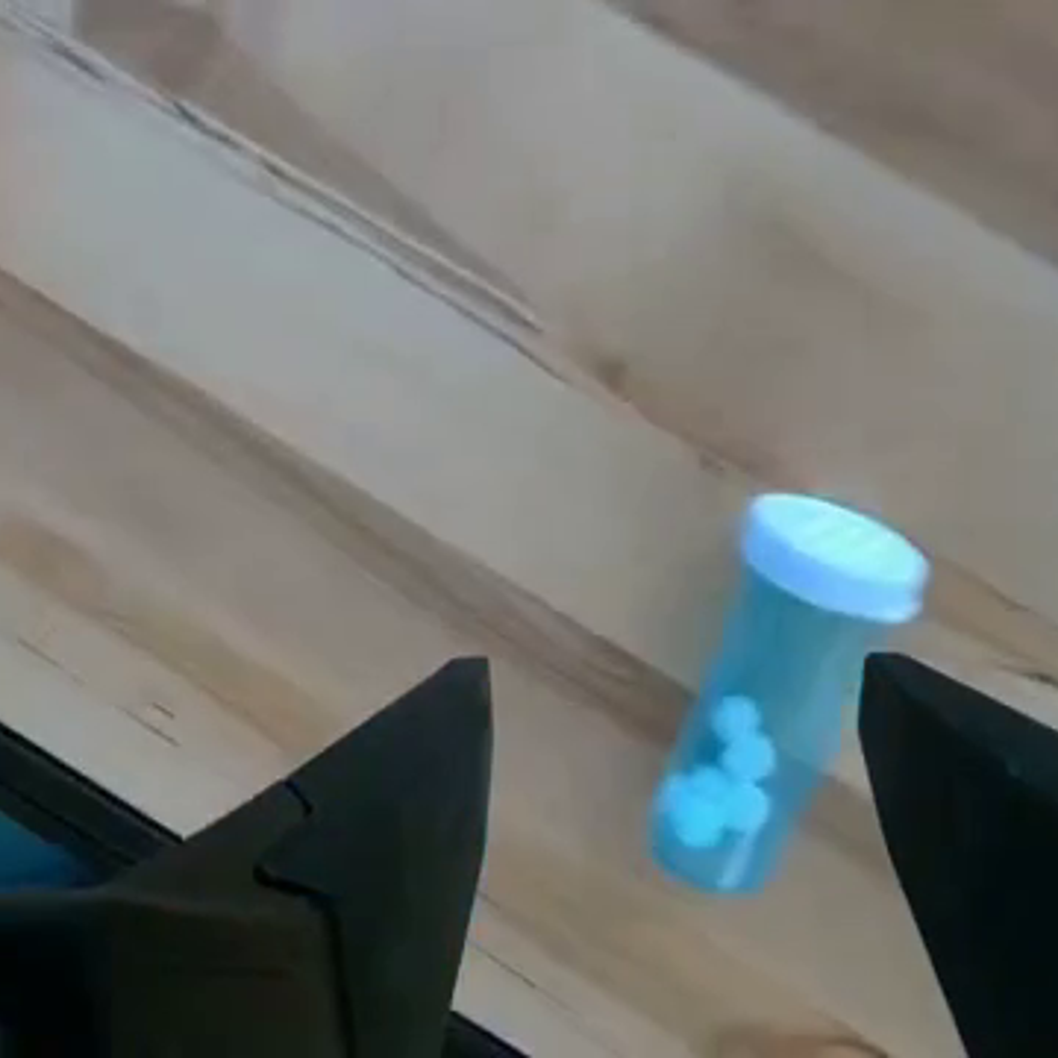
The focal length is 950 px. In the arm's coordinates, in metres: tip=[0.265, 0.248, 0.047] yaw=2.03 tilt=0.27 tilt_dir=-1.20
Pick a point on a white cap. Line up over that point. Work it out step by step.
White cap: pixel (827, 553)
Spot straight below the gripper: (739, 572)
Offset right in the picture ≈ 0.012 m
Offset up in the picture ≈ 0.005 m
Picture right, in the arm's axes = (cos(yaw), sin(yaw)) = (cos(2.03), sin(2.03)) = (-0.443, 0.896)
Picture up, in the arm's axes = (-sin(yaw), cos(yaw)) = (-0.896, -0.443)
Move = offset right × picture right + offset up × picture up = 0.012 × (-0.443, 0.896) + 0.005 × (-0.896, -0.443) = (-0.010, 0.009) m
New position = tip + move = (0.265, 0.248) + (-0.010, 0.009) = (0.255, 0.257) m
Length of the move = √((-0.010)² + 0.009²) = 0.013 m
Lined up before moving (within 0.02 m)? 0.013 < 0.02, so yes
